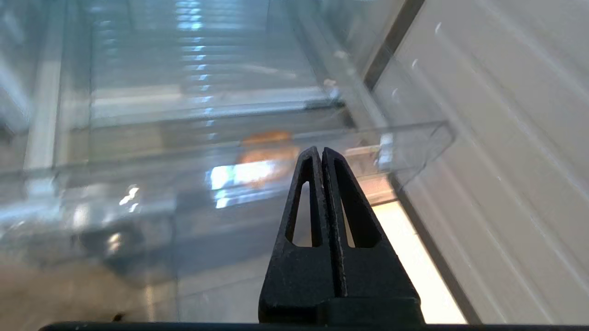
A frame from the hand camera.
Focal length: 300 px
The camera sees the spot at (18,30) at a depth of 35.6 cm.
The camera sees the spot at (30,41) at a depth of 37.1 cm.
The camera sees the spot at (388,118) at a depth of 47.3 cm.
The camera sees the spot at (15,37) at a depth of 35.8 cm.
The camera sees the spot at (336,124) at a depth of 53.9 cm.
